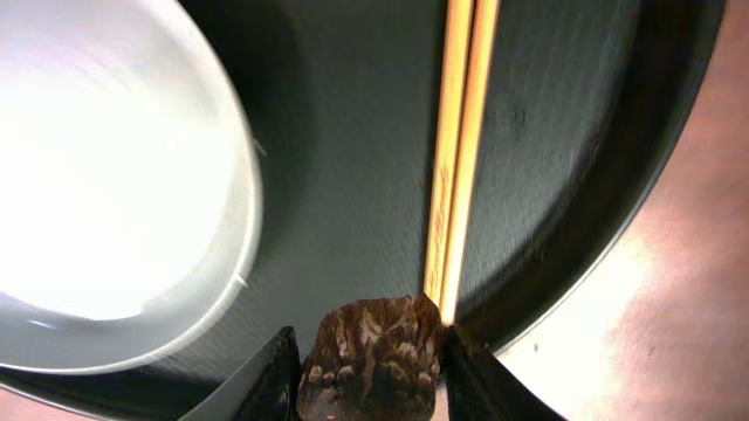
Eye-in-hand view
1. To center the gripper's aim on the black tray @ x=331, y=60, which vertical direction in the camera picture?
up
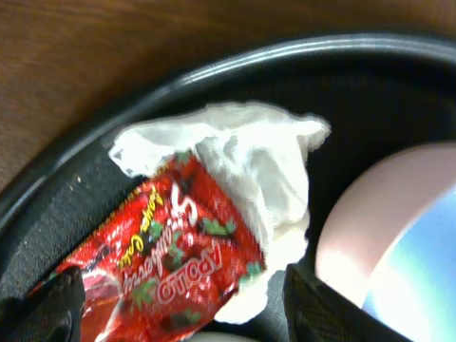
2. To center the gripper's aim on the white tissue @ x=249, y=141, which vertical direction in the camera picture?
up
